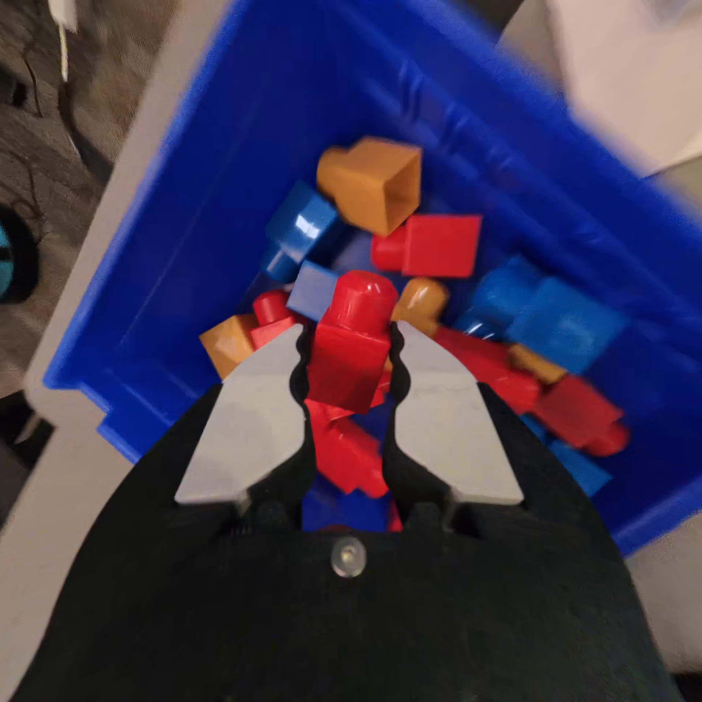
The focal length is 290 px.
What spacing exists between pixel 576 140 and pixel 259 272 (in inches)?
7.12

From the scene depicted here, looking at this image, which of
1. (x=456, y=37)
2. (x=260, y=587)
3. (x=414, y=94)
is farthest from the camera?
(x=414, y=94)

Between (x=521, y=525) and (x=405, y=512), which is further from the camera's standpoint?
(x=405, y=512)

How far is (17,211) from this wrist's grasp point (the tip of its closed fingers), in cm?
159.9

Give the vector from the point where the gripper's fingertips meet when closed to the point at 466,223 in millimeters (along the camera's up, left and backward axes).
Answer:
(58, -62, -15)

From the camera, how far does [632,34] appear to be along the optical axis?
0.154 metres

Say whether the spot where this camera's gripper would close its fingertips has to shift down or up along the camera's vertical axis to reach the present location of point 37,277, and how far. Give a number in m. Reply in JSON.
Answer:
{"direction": "up", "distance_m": 0.267}

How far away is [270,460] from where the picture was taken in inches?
2.69

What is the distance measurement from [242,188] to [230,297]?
0.079 metres

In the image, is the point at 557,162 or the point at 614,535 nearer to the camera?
the point at 557,162

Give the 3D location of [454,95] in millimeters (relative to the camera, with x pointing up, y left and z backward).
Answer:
(93, -37, -107)

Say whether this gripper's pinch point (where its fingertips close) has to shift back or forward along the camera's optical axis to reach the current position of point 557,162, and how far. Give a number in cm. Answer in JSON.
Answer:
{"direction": "back", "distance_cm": 4.3}

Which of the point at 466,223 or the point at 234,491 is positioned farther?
the point at 466,223

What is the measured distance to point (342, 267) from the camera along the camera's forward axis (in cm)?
20.6

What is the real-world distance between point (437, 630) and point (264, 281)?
21.1 centimetres

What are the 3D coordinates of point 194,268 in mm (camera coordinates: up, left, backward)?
(45, 86, -161)

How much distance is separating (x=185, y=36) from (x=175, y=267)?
0.173m

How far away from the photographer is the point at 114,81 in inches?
36.26

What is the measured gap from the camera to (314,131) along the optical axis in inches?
6.09

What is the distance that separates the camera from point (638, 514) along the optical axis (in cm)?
15.8

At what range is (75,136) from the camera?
977 mm

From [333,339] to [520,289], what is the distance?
9.0 cm

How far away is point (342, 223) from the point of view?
0.187m

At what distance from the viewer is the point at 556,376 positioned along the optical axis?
16.5cm

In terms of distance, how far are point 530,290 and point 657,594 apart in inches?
10.22

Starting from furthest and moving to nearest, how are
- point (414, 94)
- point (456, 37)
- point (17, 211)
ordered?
point (17, 211)
point (414, 94)
point (456, 37)

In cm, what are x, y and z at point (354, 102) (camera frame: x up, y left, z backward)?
(13.2, -0.2, -15.7)
